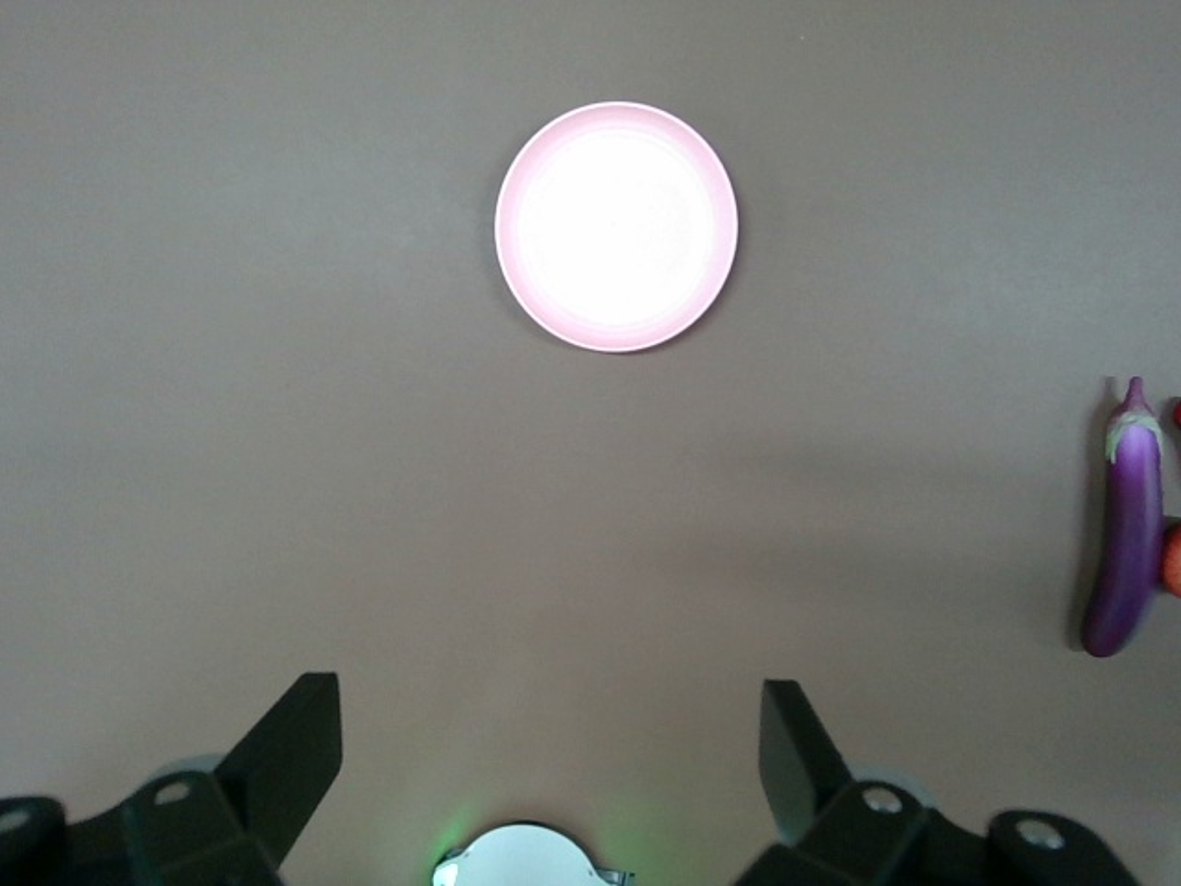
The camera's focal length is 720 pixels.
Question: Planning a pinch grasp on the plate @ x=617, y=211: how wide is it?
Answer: Approx. 19.8 cm.

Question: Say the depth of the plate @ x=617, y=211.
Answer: Approx. 59.9 cm.

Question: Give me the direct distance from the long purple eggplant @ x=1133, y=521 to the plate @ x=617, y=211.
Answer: Approx. 51.1 cm.

